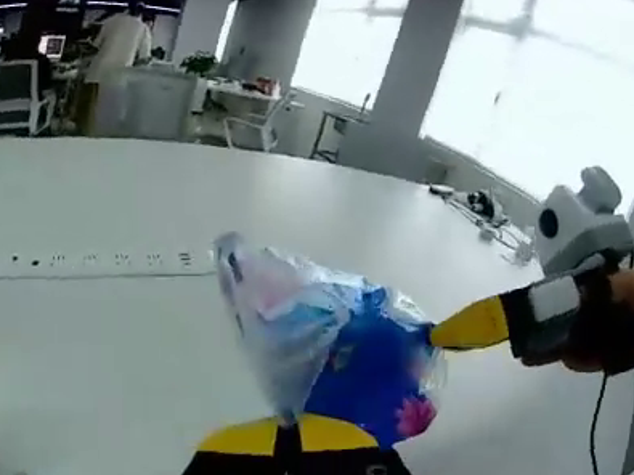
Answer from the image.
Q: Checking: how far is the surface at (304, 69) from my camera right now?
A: approx. 396.7 centimetres
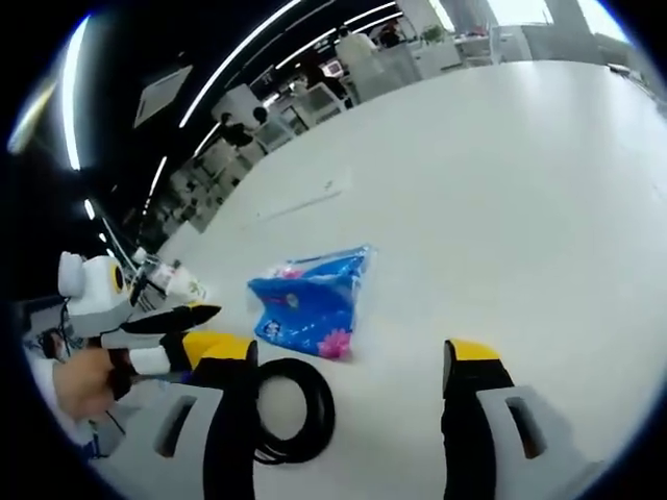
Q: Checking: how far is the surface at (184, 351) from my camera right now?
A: approx. 11.7 centimetres
